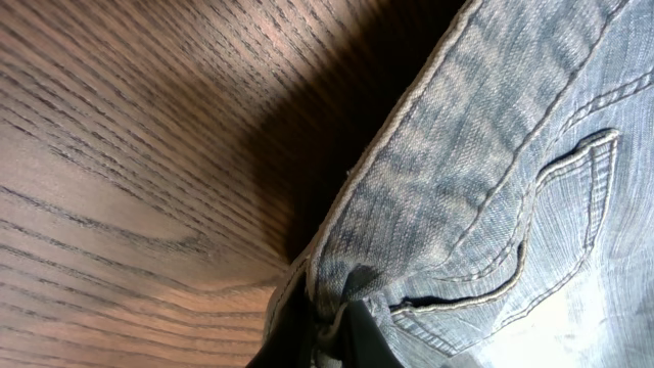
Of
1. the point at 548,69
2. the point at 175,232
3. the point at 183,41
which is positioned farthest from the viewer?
the point at 548,69

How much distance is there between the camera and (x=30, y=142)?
0.083 m

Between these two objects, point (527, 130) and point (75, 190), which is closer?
point (75, 190)

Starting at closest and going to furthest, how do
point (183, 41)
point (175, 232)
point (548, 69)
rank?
point (183, 41)
point (175, 232)
point (548, 69)

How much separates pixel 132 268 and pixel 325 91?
8.6 cm

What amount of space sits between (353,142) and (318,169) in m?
0.015

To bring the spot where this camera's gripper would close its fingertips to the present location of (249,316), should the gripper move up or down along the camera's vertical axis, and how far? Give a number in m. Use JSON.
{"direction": "down", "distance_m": 0.022}

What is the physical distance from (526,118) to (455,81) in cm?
4.4

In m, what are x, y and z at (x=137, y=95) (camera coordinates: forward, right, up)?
(0.086, -0.050, 0.023)

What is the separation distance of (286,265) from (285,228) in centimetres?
1.9

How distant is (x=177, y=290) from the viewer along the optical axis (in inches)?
4.77

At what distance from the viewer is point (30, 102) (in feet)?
0.260

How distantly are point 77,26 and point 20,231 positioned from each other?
60 mm

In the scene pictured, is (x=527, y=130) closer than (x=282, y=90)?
No

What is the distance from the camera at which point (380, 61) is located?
105 mm

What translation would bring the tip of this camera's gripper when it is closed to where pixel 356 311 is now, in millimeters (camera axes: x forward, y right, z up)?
(-19, 7, 5)

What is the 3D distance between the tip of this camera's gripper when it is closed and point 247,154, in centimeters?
5.1

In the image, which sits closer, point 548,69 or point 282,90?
point 282,90

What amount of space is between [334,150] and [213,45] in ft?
0.164

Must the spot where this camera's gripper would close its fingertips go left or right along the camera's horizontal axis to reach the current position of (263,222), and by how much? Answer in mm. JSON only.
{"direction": "left", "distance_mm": 22}

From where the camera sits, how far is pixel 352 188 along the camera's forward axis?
0.112 metres

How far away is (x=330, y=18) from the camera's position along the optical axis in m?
0.094

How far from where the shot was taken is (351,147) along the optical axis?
117 millimetres

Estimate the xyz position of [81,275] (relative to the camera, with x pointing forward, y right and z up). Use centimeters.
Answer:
(10.5, -7.9, -2.9)

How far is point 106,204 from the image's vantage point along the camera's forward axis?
0.097m

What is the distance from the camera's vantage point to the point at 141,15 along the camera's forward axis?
79 millimetres

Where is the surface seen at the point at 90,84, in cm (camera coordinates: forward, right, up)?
(8.2, -5.9, 2.5)
